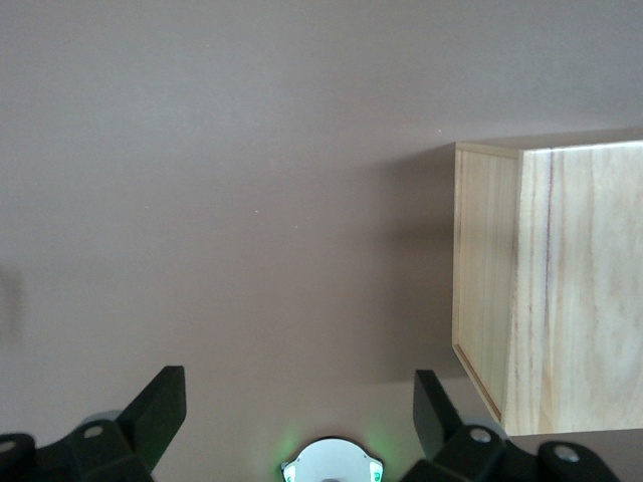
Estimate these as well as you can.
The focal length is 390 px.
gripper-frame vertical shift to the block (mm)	up: 36
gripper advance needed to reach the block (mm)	243
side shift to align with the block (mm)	right: 243
